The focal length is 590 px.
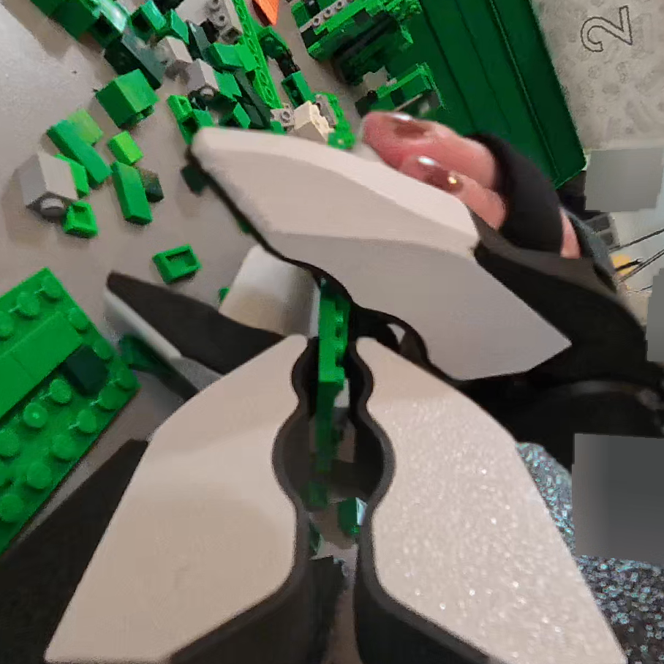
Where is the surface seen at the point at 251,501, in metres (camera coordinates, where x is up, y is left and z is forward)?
(-0.025, 0.011, 0.082)

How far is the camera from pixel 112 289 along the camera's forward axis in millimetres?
129

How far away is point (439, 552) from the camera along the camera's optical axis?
0.242 feet

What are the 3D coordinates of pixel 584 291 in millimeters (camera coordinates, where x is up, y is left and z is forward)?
(8, -54, 126)

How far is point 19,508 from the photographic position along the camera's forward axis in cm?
9.7

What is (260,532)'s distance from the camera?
0.251ft

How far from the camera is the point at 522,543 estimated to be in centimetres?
7.5

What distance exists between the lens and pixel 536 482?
3.38 inches

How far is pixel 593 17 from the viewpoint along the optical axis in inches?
19.04

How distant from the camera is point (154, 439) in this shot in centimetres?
9.4

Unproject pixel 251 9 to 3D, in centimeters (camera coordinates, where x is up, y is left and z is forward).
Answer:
(15.6, 3.9, 30.7)

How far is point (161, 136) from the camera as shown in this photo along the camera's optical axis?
0.191 meters

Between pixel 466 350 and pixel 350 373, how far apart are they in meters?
0.032
